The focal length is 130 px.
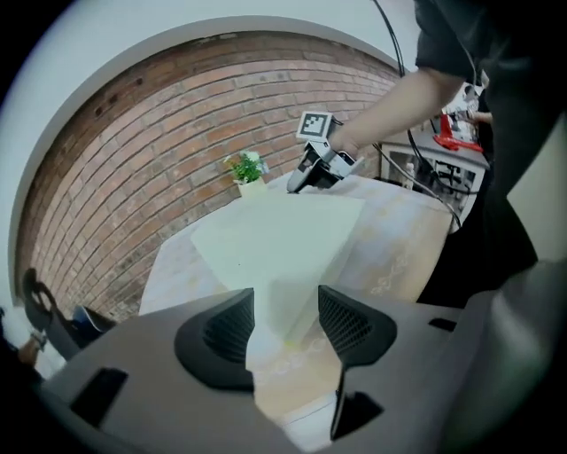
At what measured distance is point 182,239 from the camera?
0.439 meters

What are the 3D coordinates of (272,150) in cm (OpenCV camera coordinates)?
(-5.9, -32.9, 54.4)

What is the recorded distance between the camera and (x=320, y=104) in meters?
0.533

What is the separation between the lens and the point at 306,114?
0.775 feet

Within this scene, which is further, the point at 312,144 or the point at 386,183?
the point at 386,183

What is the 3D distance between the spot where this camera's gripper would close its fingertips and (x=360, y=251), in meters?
0.156

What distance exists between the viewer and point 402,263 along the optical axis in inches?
6.61

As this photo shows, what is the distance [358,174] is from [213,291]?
1038mm

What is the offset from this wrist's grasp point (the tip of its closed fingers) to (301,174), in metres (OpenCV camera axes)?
(0.027, -0.167, 0.179)

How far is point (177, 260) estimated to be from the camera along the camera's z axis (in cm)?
35.0

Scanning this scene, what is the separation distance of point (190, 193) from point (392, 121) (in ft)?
2.137

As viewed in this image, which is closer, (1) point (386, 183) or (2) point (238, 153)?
(1) point (386, 183)

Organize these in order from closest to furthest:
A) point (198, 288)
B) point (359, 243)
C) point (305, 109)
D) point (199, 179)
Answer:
1. point (359, 243)
2. point (198, 288)
3. point (199, 179)
4. point (305, 109)

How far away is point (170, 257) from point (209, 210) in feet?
0.794

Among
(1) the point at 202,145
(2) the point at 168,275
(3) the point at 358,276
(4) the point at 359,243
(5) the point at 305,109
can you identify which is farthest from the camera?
(5) the point at 305,109

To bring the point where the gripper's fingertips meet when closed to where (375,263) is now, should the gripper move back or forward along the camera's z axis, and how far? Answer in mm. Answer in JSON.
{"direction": "forward", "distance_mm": 76}

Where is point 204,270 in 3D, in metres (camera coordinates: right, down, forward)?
(-0.196, 0.111, 0.283)

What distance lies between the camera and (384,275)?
167mm

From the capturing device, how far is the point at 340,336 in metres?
0.064

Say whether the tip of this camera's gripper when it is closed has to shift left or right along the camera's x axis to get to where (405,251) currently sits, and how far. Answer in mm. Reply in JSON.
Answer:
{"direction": "right", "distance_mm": 194}

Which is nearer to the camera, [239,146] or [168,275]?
[168,275]

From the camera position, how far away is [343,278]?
7.31 inches

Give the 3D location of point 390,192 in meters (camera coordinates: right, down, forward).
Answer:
(0.279, -0.085, 0.300)

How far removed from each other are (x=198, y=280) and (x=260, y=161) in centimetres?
38.1

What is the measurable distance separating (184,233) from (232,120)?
0.489 metres

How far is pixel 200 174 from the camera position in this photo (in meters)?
0.450

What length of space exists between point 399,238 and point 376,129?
8.50 inches
